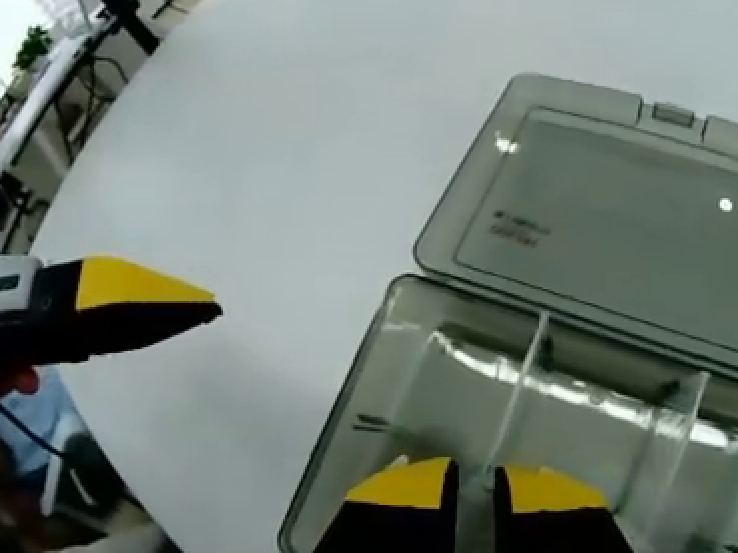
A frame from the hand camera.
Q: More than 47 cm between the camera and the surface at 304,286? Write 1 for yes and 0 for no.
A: 0
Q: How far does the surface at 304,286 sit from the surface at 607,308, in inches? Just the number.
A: 5.9
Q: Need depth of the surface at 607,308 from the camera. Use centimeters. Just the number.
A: 12.7
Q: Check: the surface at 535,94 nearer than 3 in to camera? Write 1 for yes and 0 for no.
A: 0
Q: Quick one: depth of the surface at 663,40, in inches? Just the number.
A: 7.5
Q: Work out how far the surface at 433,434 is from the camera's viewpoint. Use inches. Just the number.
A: 6.4
